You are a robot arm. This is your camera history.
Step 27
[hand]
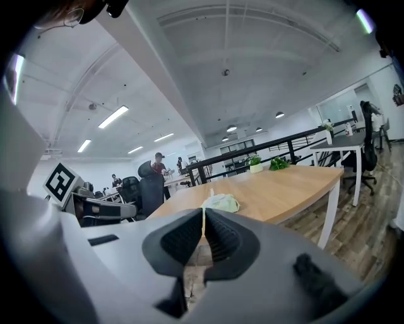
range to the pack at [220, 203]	0.38m.
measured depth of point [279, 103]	4.05m.
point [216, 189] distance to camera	0.77m.
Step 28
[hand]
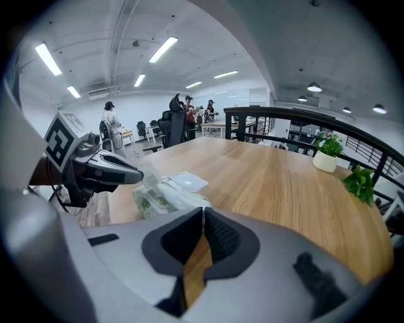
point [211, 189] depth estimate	0.27m.
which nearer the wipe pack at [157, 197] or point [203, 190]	The wipe pack at [157, 197].
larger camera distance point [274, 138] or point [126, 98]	Point [126, 98].
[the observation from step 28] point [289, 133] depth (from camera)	4.92m.
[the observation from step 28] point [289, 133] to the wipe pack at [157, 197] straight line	7.65m.
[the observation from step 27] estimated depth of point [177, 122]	5.30m.
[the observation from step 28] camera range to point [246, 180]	0.29m.
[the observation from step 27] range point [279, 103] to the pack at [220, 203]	6.57m.
